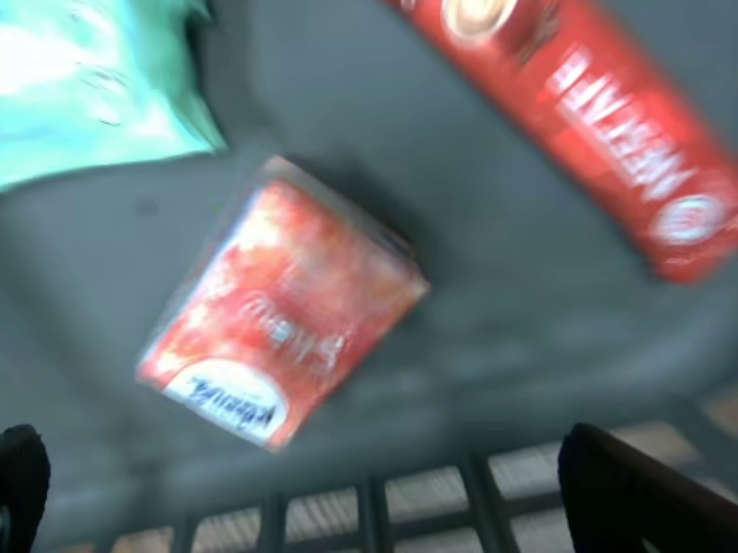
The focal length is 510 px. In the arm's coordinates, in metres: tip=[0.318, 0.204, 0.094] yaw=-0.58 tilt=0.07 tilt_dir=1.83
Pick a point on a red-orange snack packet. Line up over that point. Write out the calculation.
Red-orange snack packet: at (311, 284)
Spot straight below the gripper: (315, 324)
Offset right in the image: about -0.002 m
Offset up in the image: about 0.012 m
Image right, in the arm's axes = (cos(yaw), sin(yaw)) = (cos(-0.58), sin(-0.58)) = (0.836, -0.548)
Image up, in the arm's axes = (-sin(yaw), cos(yaw)) = (0.548, 0.836)
Move = offset right * image right + offset up * image up = -0.002 * (0.836, -0.548) + 0.012 * (0.548, 0.836) = (0.005, 0.011) m
New position = tip + move = (0.318, 0.204) + (0.005, 0.011) = (0.323, 0.215) m
Distance to move = sqrt(0.005^2 + 0.011^2) = 0.012 m
Lined up to begin with (within 0.02 m)? 0.012 < 0.02, so yes
